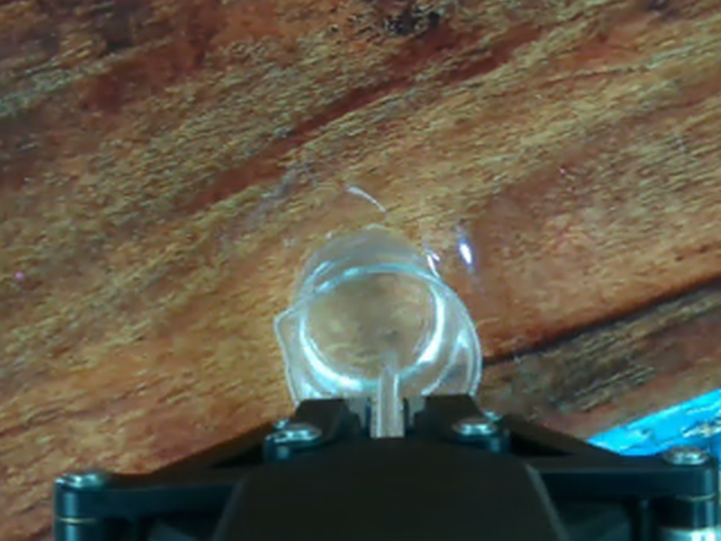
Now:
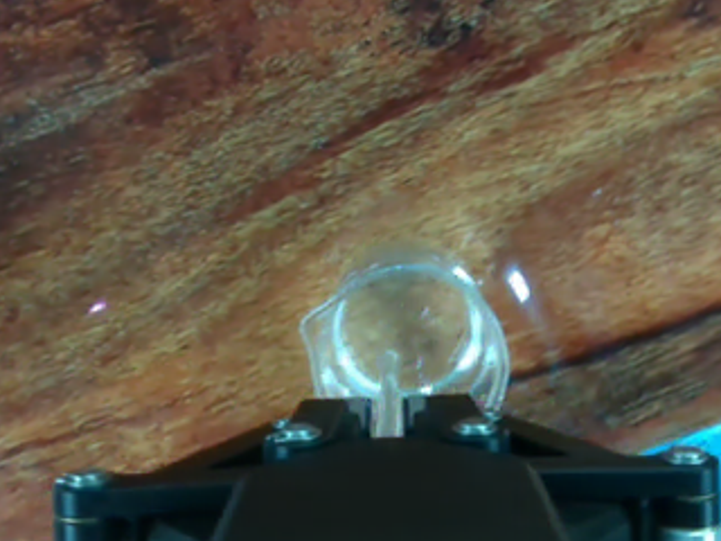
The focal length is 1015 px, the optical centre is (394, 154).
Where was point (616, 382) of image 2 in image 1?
[570, 369]
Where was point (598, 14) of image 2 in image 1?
[564, 5]
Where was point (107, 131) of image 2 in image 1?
[61, 117]
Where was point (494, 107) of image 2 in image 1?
[460, 97]
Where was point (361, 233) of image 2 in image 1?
[324, 222]
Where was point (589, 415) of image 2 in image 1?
[543, 402]
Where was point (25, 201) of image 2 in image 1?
out of view
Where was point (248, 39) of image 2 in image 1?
[212, 24]
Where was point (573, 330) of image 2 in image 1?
[530, 319]
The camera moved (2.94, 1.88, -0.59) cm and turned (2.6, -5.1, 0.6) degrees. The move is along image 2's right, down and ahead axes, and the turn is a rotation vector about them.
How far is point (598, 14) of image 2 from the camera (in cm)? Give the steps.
Match in image 1: (564, 5)
Lens distortion: small
With the camera's turn undone = (564, 5) rotated by (-2.6, 5.1, -0.6) degrees = (656, 47)
Shift in x = 656 - 598 = 58 px
Pixels from centre = 656 - 394 = 262 px
Depth = (focal length * move right - pixels from centre * move ahead) / shift = (1015 * 2.94 - 262 * (-0.59)) / 58 = (2984.1 - (-154.58)) / 58 = 3138.68 / 58 = 54.1 cm
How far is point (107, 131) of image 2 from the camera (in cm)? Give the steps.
Match in image 1: (61, 117)
Lens distortion: small
With the camera's turn undone = (61, 117) rotated by (-2.6, 5.1, -0.6) degrees = (159, 166)
Shift in x = 159 - 107 = 52 px
Pixels from centre = 159 - 394 = -235 px
Depth = (focal length * move right - pixels from centre * move ahead) / shift = (1015 * 2.94 - (-235) * (-0.59)) / 52 = (2984.1 - 138.65) / 52 = 2845.45 / 52 = 54.7 cm
